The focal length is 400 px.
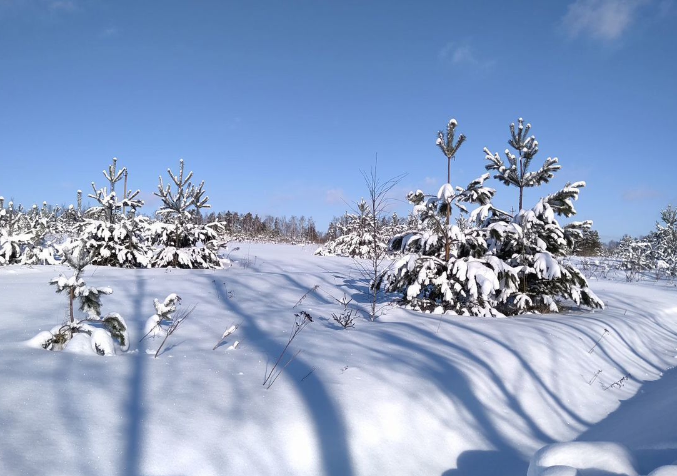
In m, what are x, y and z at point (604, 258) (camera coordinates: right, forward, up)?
(19.72, 30.32, -1.49)

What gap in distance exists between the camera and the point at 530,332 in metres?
5.68

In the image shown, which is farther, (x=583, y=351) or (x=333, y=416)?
(x=583, y=351)

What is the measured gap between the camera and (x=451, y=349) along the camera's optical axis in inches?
183

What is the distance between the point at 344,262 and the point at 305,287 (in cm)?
836

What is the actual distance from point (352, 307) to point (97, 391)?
5.12 meters

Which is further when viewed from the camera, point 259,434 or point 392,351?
point 392,351

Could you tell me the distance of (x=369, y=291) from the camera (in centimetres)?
971

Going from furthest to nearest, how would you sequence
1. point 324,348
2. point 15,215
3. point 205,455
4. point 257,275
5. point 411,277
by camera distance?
point 15,215 → point 257,275 → point 411,277 → point 324,348 → point 205,455

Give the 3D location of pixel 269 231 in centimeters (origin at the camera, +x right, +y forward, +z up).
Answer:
(-922, 5364, 88)

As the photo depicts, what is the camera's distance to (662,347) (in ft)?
23.8

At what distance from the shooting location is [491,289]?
245 inches

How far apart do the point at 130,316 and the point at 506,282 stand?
6.01 m

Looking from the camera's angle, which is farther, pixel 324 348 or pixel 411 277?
pixel 411 277

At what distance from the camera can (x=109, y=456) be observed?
2171mm

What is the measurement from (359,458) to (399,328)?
2.87m

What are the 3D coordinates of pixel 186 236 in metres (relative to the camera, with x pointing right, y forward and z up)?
(-4.80, 12.72, 0.05)

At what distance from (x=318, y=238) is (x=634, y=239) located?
29718mm

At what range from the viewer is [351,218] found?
26.3 metres

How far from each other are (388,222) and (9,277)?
49.2ft

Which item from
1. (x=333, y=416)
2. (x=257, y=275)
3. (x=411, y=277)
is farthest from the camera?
(x=257, y=275)

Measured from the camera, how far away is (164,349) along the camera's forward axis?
3848mm

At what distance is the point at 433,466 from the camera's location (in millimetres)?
2834
